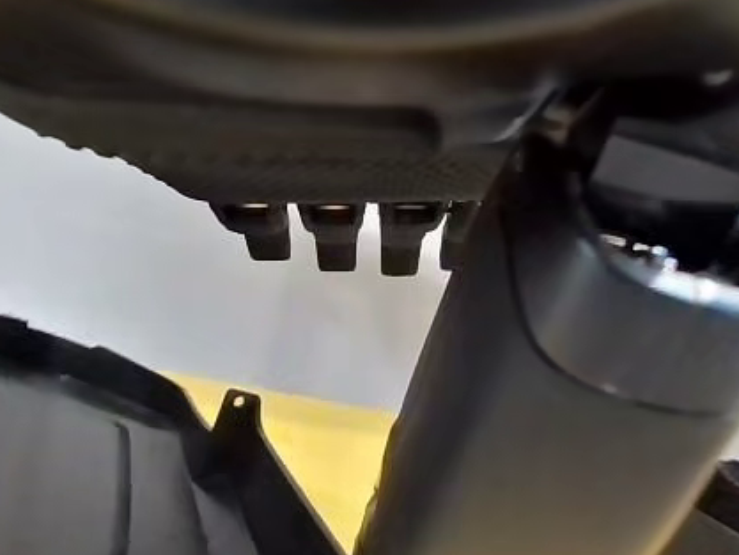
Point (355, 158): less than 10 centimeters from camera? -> yes
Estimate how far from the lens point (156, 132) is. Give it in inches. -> About 2.5 inches.
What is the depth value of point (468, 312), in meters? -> It's 0.062 meters away.
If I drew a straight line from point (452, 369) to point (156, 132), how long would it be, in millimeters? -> Close to 45 millimeters.
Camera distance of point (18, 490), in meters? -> Roughly 0.182 meters from the viewpoint.
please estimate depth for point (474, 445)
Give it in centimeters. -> The camera is 6.2 centimeters from point (474, 445).
